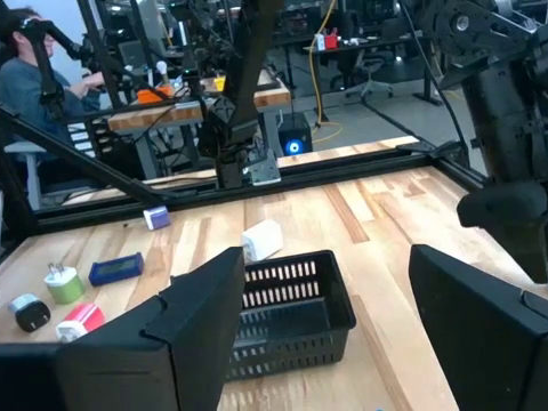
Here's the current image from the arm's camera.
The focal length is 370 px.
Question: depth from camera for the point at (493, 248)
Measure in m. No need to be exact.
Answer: It's about 0.43 metres away.

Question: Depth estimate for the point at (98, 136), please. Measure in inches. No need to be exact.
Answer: Depth: 71 inches.

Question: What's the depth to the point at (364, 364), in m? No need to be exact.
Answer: It's roughly 0.32 metres from the lens.

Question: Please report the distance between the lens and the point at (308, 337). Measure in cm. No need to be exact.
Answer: That's 29 centimetres.

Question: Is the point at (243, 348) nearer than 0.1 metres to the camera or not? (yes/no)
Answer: no

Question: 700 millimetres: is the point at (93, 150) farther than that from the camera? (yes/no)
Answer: yes

